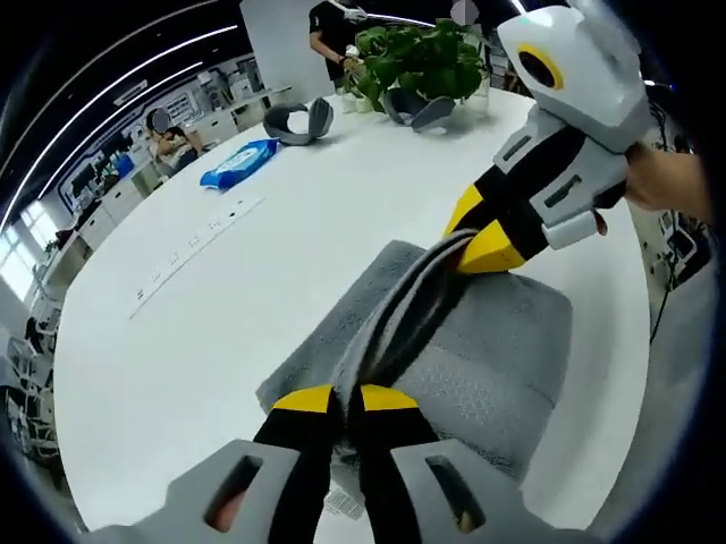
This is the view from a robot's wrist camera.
### Work out how far point (487, 340) is from the camera's viewpoint. Answer in centimetres. Answer in a sentence.
The distance from the camera to point (487, 340) is 12.6 cm.

### the blue flat wipes packet at (238, 164) or the white oval table at (227, 306) nearer to camera
Answer in a sentence.
The blue flat wipes packet at (238, 164) and the white oval table at (227, 306) differ in depth, and the closer of them is the white oval table.

### which one closer to camera, point (345, 382) or point (385, 195)? Answer in a sentence.
Of point (385, 195) and point (345, 382), the one nearer the lens is point (345, 382).

### the depth at point (290, 316) (centimetres)? Answer in a sentence.
The z-distance from the camera to point (290, 316) is 20.4 cm.

### In terms of depth, which comes first from the camera: point (338, 192) or point (219, 133)? Answer in a sentence.
Comparing how far point (338, 192) and point (219, 133) are from the camera, the nearer is point (338, 192).

### Distance of the white oval table at (227, 306) relative to the blue flat wipes packet at (238, 164) (centimetres)? Answer in a sentence.
In the real scene, the blue flat wipes packet at (238, 164) and the white oval table at (227, 306) are separated by 33.5 cm, point to point.

### How far is point (346, 390) from me, looking through this camera (centimetres)? Answer in a sentence.
The distance between the lens and point (346, 390) is 10.2 cm.

